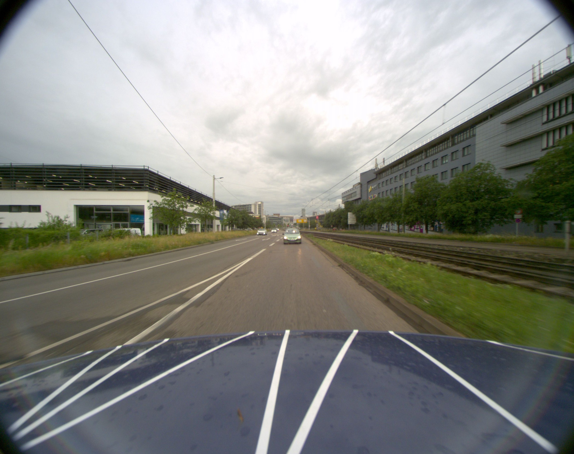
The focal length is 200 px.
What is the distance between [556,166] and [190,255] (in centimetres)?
3176

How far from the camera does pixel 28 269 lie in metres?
8.56

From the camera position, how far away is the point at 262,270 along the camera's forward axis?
8.05 meters

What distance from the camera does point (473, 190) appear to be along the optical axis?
2456 cm

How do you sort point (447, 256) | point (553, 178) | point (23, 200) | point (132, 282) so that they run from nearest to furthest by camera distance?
1. point (132, 282)
2. point (447, 256)
3. point (553, 178)
4. point (23, 200)

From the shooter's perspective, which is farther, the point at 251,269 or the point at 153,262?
the point at 153,262

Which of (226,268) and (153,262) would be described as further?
(153,262)

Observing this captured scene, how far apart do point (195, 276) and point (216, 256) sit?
5587 mm

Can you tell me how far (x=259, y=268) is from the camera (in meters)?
8.54

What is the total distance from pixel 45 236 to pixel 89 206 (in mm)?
34389

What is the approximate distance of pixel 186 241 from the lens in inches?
801

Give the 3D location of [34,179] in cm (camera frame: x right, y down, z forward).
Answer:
(-5225, -1020, 4147)

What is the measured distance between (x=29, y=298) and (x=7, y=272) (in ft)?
15.3

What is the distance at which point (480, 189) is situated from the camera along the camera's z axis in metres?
28.4

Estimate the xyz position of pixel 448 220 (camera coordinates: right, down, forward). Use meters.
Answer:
(21.38, -1.11, 26.82)

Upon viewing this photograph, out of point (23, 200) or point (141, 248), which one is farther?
point (23, 200)

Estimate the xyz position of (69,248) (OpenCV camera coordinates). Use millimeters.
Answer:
(-12562, 1101, 11560)

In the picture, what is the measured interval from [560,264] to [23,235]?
96.7 feet

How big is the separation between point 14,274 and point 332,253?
13.6 metres

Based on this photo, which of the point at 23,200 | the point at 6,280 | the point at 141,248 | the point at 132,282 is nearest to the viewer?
the point at 132,282

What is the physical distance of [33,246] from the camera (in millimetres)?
14121

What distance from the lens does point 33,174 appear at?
3738 centimetres

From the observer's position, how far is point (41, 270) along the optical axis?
876 cm
